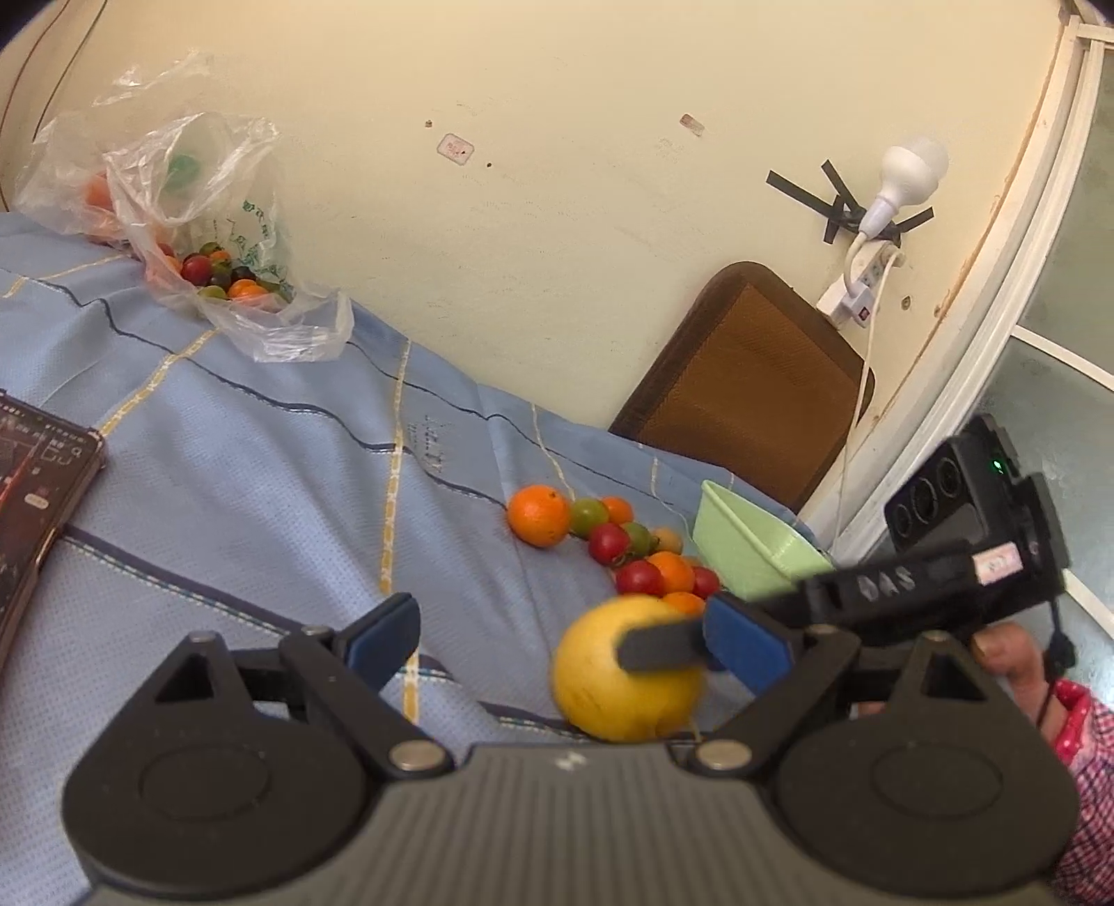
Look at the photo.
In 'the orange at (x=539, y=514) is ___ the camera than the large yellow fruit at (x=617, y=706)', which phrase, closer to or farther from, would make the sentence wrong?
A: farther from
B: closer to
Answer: B
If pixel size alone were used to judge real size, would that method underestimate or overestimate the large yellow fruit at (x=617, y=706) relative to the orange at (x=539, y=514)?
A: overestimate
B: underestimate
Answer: A
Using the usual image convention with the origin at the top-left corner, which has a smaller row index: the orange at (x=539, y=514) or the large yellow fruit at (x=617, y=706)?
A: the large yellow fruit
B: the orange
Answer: B
